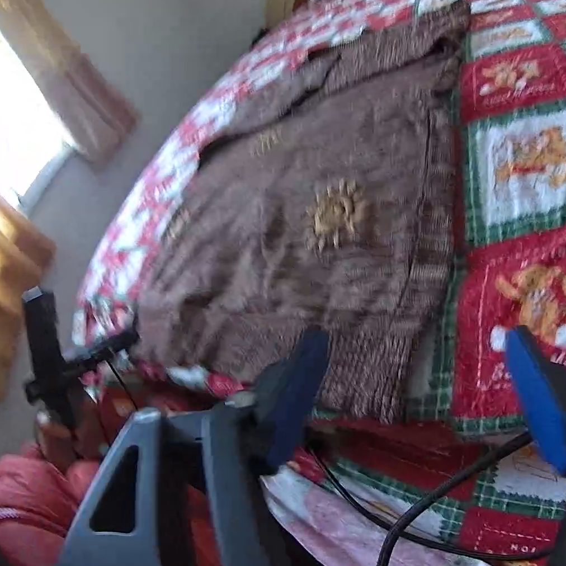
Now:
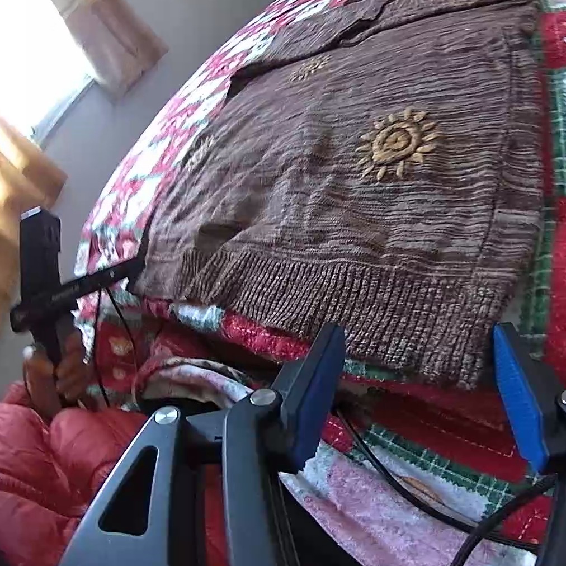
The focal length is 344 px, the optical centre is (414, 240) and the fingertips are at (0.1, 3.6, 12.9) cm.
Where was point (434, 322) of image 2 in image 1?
[361, 370]
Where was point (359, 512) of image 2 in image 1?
[333, 532]
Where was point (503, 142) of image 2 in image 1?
[419, 205]
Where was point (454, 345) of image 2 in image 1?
[376, 388]
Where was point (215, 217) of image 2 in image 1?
[195, 289]
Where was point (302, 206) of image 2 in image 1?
[262, 277]
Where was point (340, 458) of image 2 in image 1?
[313, 487]
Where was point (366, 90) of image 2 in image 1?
[311, 162]
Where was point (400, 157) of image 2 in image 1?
[336, 229]
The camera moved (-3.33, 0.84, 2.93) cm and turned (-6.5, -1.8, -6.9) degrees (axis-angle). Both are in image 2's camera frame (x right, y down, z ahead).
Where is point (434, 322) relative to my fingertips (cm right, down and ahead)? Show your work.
Match in image 1: (361, 370)
Lens distortion: small
Corrected for the turn = (361, 370) rotated by (6.5, 1.8, 6.9) degrees = (361, 320)
Parallax in x = 361 − 434 = -73 px
Pixels from centre = 361 − 414 = -53 px
Depth = (focal length × move right − pixels from centre × move ahead) / parallax = (344 × (-3.33) − (-53) × 2.93) / (-73) = (-1145.52 − (-155.29)) / (-73) = -990.23 / (-73) = 13.6 cm
Right of the camera = (x − centre x) × depth / focal length = (434 − 414) × 13.6 / 344 = 0.8 cm
Down from the camera = (y − centre y) × depth / focal length = (322 − 240) × 13.6 / 344 = 3.2 cm
Offset = (right, down, depth) − fingertips = (0.8, 3.2, 13.6) − (0.1, 3.6, 12.9) = (0.7, -0.4, 0.7) cm
Would closing now pinch that exact spot? maybe
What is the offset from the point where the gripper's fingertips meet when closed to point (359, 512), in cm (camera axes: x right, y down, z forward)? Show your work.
Match in image 1: (333, 532)
Lens distortion: too large to triangulate
Depth ≈ 13.1 cm
Right of the camera ≈ -2.7 cm
Down from the camera ≈ 13.7 cm
Offset = (right, down, depth) − fingertips = (-2.7, 13.7, 13.1) − (0.1, 3.6, 12.9) = (-2.8, 10.1, 0.2) cm
Would closing now pinch that exact spot? no
